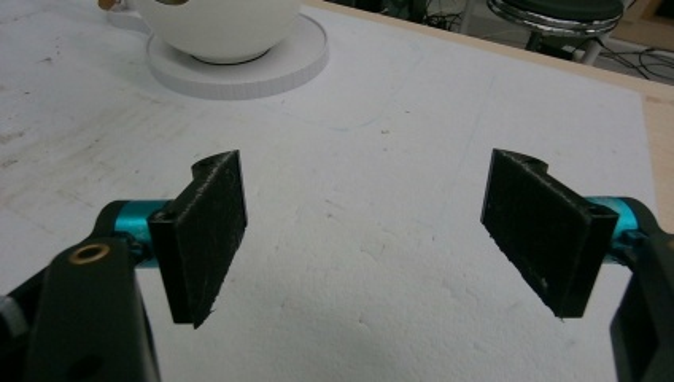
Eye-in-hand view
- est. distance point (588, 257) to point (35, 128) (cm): 32.6
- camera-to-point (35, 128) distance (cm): 24.6
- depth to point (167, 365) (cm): 14.4
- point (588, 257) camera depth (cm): 7.4
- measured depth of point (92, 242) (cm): 7.0
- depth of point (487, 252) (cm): 18.7
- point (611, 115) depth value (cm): 27.9
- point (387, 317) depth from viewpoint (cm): 16.1
